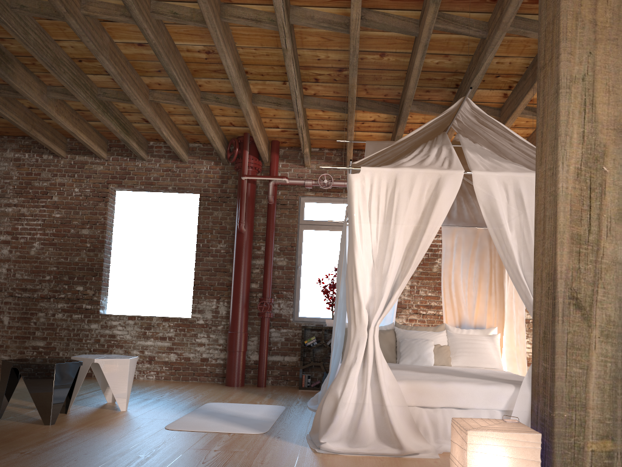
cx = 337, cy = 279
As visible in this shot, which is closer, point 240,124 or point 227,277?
point 240,124

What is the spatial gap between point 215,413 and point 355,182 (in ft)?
8.43

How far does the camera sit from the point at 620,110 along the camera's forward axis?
2.33 metres

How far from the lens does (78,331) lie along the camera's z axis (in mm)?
7492

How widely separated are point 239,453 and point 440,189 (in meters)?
2.37

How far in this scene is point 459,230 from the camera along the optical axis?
6.25m

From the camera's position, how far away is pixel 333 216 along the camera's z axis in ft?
25.2

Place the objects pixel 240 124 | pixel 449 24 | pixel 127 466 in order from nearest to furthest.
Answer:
pixel 127 466, pixel 449 24, pixel 240 124

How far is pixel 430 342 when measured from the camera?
577 cm

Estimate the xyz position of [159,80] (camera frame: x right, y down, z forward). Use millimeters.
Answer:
(-1962, -2181, 5870)

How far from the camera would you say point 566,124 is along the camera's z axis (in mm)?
2327

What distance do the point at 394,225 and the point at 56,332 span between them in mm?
5689

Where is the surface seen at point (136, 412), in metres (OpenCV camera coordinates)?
(-1.87, 1.23, 4.98)

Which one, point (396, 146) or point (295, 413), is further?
point (295, 413)

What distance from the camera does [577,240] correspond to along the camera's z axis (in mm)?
2289

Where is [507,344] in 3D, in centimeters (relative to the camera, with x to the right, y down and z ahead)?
(181, 69, 570)

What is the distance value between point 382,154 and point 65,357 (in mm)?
5613

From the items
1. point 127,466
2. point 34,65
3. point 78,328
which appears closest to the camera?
point 127,466

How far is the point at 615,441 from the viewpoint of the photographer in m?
2.22

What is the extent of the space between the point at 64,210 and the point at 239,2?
4596mm

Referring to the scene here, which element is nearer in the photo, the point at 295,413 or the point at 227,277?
the point at 295,413

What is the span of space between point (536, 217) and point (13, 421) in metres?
4.26

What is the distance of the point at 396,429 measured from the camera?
3764mm
